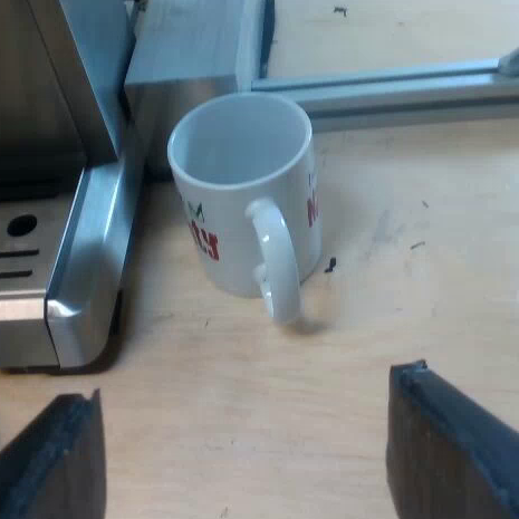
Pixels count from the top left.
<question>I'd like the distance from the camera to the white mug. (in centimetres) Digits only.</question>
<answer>42.0</answer>
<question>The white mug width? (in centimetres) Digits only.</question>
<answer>7.6</answer>
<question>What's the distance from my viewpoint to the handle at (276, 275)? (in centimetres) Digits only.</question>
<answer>35.2</answer>
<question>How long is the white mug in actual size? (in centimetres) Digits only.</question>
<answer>12.1</answer>
